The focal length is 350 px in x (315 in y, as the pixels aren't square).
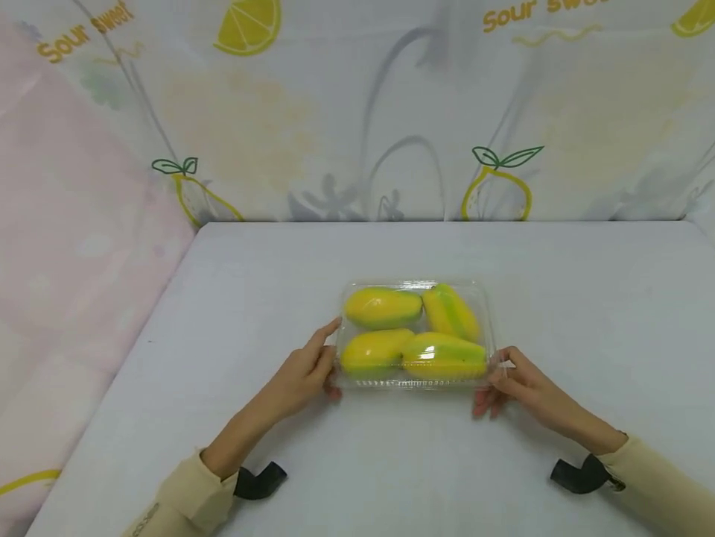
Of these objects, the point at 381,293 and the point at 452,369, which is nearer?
the point at 452,369

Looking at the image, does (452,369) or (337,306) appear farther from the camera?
(337,306)

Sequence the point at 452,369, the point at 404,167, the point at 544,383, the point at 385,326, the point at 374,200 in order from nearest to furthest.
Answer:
the point at 544,383
the point at 452,369
the point at 385,326
the point at 404,167
the point at 374,200

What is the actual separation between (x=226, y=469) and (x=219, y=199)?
1.698 feet

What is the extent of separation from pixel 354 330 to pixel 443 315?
124 millimetres

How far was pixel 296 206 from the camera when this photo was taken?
0.70m

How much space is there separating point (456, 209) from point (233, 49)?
17.15 inches

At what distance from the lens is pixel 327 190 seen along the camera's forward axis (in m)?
0.66

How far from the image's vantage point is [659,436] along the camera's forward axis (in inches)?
15.28

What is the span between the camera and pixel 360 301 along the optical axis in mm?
492

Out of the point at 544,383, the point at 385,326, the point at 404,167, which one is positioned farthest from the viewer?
the point at 404,167

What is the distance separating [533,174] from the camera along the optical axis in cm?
56.9

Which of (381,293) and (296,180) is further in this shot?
(296,180)

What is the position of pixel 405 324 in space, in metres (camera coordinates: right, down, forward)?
(0.067, 0.086, 0.480)

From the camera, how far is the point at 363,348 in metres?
0.47

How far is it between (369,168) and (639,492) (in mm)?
590

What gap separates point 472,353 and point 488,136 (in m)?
0.38

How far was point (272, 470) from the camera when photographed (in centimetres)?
41.8

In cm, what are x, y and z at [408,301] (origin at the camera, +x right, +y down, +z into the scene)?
(7.1, 5.1, 48.1)

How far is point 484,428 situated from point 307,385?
23.1 cm

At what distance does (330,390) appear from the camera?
455 millimetres

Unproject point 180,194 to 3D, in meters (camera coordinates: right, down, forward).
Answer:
(-0.335, -0.158, 0.729)

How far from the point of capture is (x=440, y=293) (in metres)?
0.48
